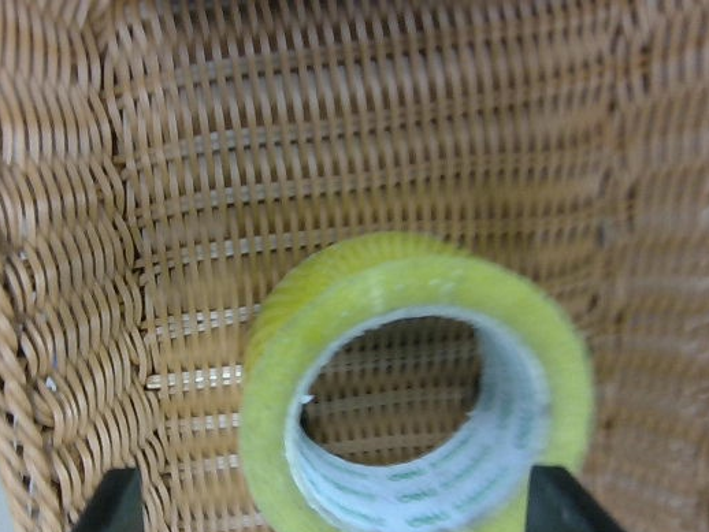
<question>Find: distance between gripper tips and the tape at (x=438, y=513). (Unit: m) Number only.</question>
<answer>0.079</answer>
